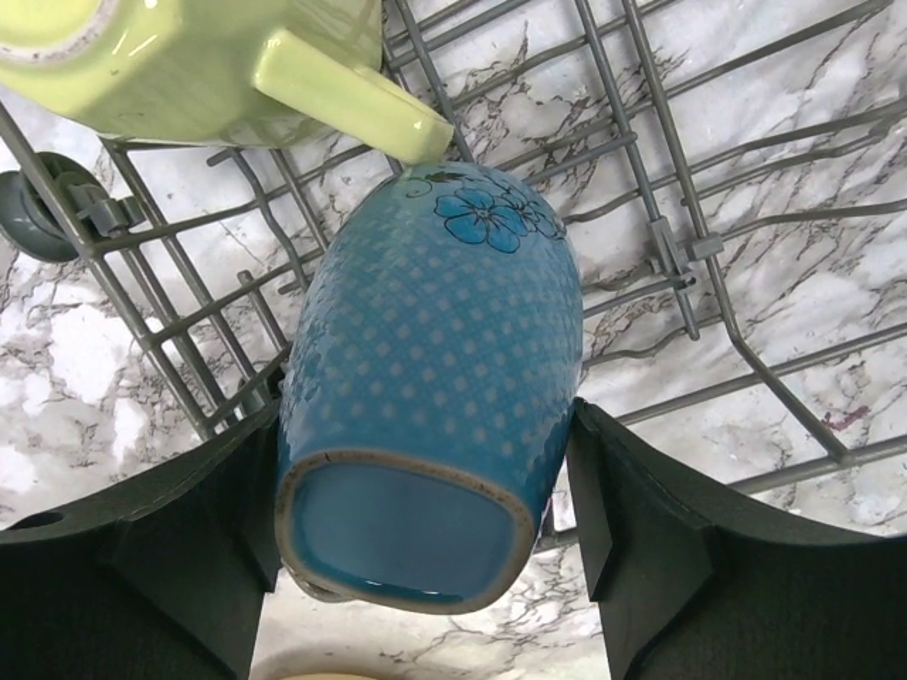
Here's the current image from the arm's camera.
Listing the pale yellow mug at [184, 71] and the blue mug at [432, 381] by position from left to right, someone accidentally reversed the order. Which ended up first, the pale yellow mug at [184, 71] or the blue mug at [432, 381]?
The blue mug.
After rotating the image 180 degrees, is the blue mug at [432, 381] on the left or right of the pale yellow mug at [184, 71]?
Left.
